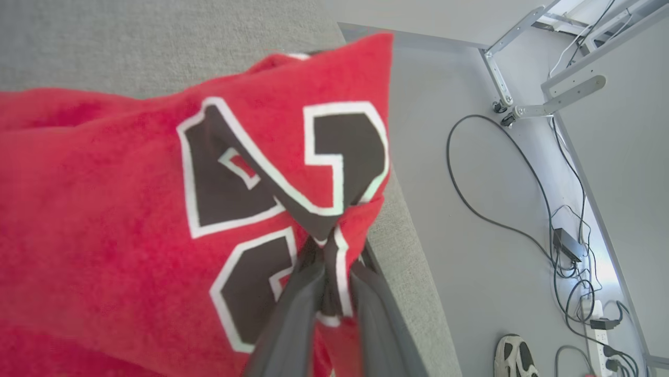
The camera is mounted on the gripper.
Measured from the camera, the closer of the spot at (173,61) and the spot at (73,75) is the spot at (73,75).
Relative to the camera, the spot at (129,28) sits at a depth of 0.146 m.
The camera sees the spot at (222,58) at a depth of 0.165 m.
